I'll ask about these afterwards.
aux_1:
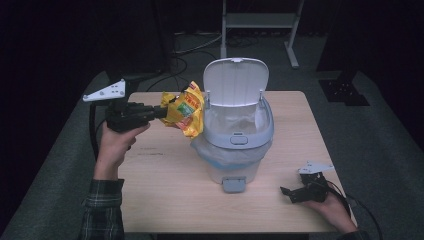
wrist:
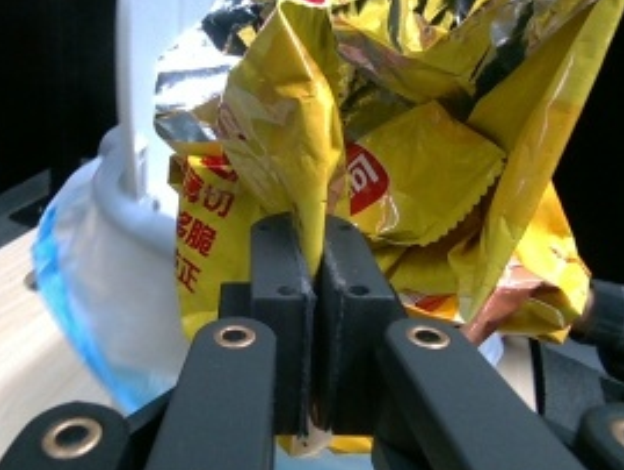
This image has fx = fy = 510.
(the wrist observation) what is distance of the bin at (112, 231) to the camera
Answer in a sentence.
The distance between the camera and the bin at (112, 231) comes out to 21.6 centimetres.
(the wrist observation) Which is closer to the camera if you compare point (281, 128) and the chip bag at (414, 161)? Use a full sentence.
Between point (281, 128) and the chip bag at (414, 161), the one that comes first in depth is point (281, 128).
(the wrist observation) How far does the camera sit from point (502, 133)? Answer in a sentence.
The distance between the camera and point (502, 133) comes out to 10.6 centimetres.
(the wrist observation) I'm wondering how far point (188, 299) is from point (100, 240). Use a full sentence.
Measured in 3D, the distance from point (100, 240) to point (188, 299) is 10.7 centimetres.
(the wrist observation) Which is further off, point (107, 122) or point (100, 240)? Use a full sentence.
From the camera's viewpoint, the farther of point (107, 122) and point (100, 240) is point (107, 122).
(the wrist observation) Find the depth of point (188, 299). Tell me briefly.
The distance between the lens and point (188, 299) is 13.7 centimetres.
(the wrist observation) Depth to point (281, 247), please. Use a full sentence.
The estimated depth of point (281, 247) from the camera is 9.3 centimetres.
